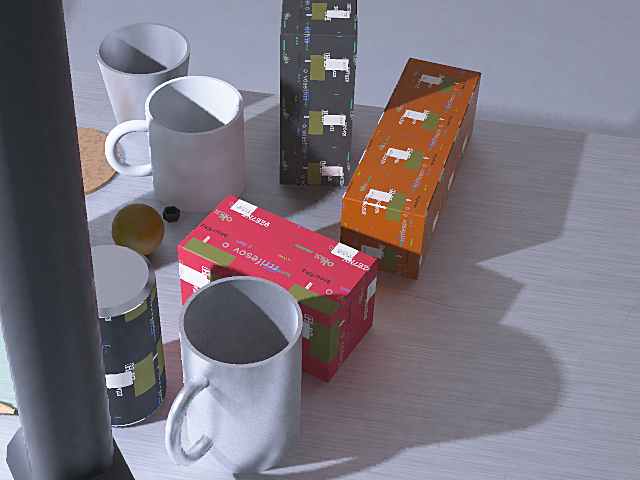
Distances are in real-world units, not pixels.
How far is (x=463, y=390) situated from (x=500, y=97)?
1.568m

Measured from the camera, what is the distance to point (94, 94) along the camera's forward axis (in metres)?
1.090

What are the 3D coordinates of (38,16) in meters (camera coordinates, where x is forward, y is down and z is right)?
(0.402, -0.079, -0.099)

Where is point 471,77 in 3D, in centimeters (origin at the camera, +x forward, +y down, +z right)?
(100.7, -14.3, 13.4)

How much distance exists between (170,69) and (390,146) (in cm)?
20.3

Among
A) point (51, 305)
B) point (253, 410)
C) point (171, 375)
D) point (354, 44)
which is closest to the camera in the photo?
point (51, 305)

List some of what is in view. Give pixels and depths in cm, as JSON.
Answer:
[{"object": "cup", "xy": [140, 57], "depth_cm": 104.3}]

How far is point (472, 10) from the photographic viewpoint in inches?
101.10

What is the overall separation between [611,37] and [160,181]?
1.767 m

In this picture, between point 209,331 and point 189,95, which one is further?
point 189,95

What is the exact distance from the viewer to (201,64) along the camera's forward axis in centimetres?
238.9

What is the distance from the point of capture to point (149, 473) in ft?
2.566

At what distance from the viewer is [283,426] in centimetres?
76.7

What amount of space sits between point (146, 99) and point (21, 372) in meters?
0.499

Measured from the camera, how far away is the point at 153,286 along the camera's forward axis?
29.40 inches

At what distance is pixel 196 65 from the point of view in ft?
7.829

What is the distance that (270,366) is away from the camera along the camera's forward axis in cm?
71.4

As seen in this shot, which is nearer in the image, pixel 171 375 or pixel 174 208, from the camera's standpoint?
pixel 171 375
